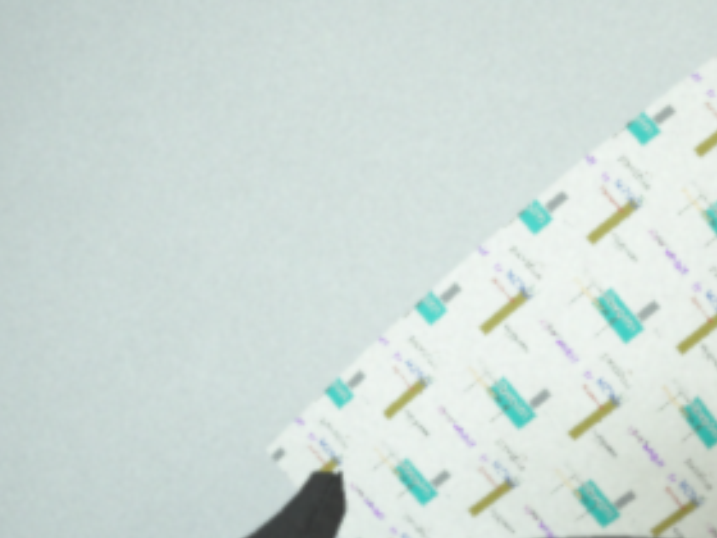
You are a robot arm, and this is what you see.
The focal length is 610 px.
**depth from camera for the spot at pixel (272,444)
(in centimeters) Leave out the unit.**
28.0

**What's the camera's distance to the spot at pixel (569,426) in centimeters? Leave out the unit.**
22.9

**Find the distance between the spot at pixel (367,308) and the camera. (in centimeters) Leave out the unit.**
26.1

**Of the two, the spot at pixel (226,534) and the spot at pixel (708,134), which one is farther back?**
spot at pixel (226,534)

